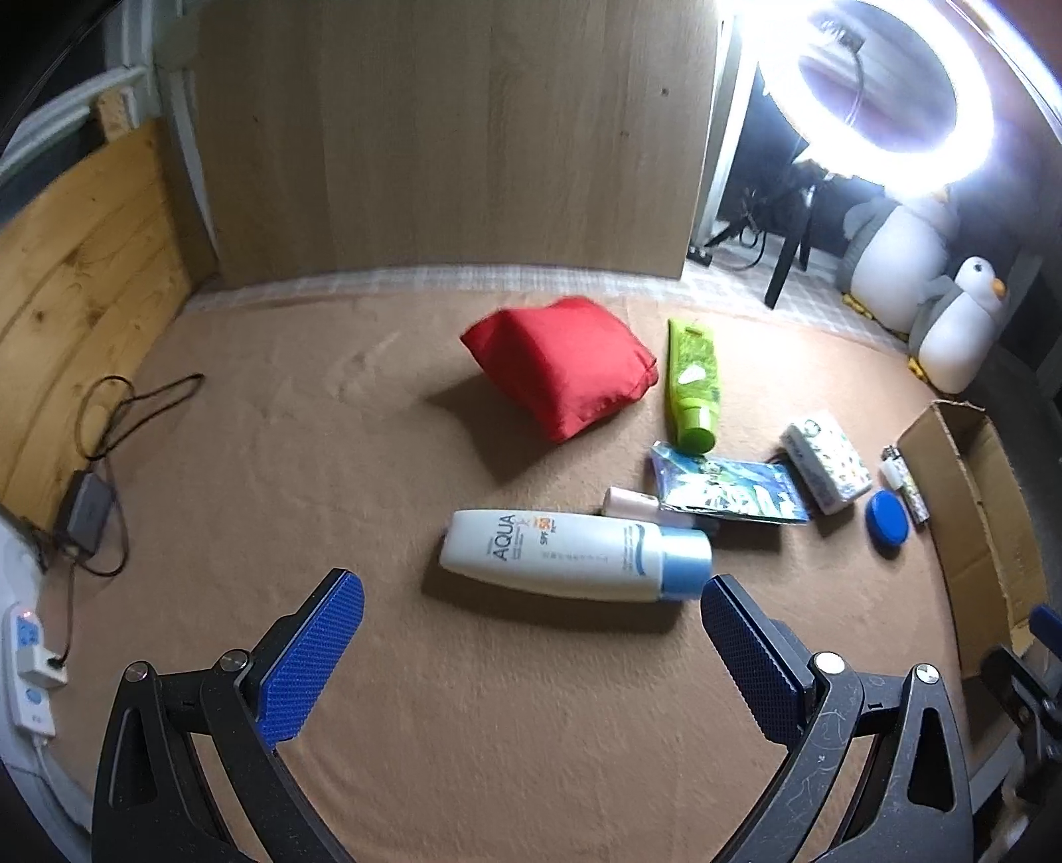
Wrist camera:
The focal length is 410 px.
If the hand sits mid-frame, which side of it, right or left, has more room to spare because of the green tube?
left
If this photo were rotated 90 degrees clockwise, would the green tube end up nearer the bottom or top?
bottom
